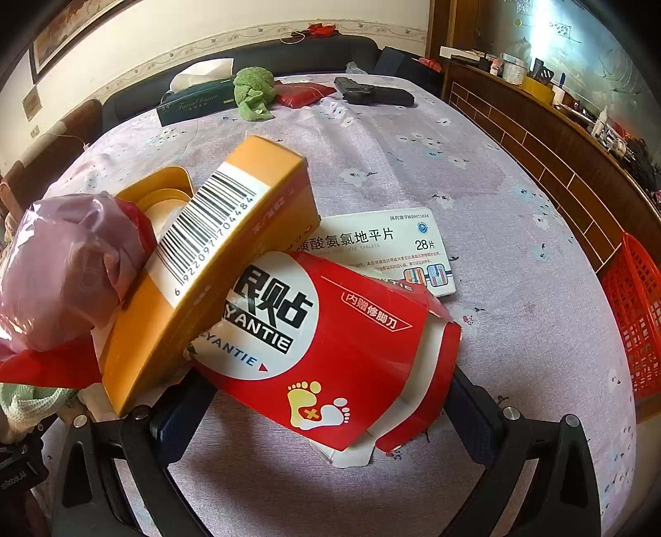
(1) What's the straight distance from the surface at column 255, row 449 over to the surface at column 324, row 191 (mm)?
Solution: 174 mm.
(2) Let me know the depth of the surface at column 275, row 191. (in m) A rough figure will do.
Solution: 0.06 m.
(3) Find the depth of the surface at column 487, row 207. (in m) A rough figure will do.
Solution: 0.18 m.
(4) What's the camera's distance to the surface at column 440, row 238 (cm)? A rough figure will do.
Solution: 13 cm.
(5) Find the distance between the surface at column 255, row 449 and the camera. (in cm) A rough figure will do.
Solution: 9 cm.
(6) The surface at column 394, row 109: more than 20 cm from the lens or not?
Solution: Yep.
